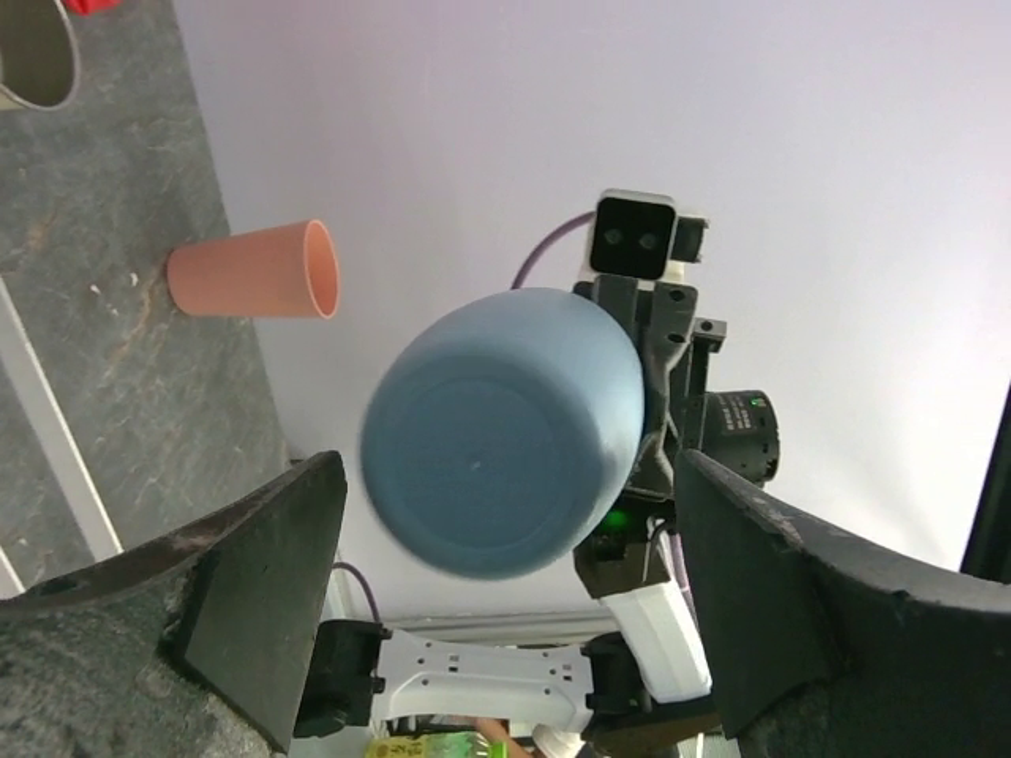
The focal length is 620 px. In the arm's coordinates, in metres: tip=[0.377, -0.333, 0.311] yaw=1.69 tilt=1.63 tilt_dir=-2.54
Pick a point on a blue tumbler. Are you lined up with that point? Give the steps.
Blue tumbler: at (503, 427)
Where the gripper would land, going straight down: (505, 457)
Offset right in the picture ≈ -0.018 m
Offset up in the picture ≈ -0.018 m (measured parallel to the ground, though from here the point appears above the landing spot)
Picture right, in the arm's axes = (cos(yaw), sin(yaw)) = (cos(1.69), sin(1.69)) = (-0.119, 0.993)
Picture up, in the arm's axes = (-sin(yaw), cos(yaw)) = (-0.993, -0.119)
Move = offset right × picture right + offset up × picture up = -0.018 × (-0.119, 0.993) + (-0.018) × (-0.993, -0.119) = (0.020, -0.016) m
Target = tip + move = (0.377, -0.333) + (0.020, -0.016) = (0.397, -0.349) m
Length of the move = √(0.020² + (-0.016)²) = 0.026 m
Lined up (within 0.02 m)? 0.026 ≥ 0.02, so no
